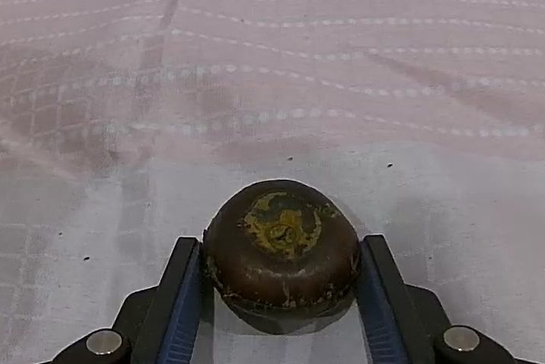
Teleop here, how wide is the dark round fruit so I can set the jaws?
Somewhere near 3.6 cm.

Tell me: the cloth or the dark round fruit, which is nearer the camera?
The closer one is the dark round fruit.

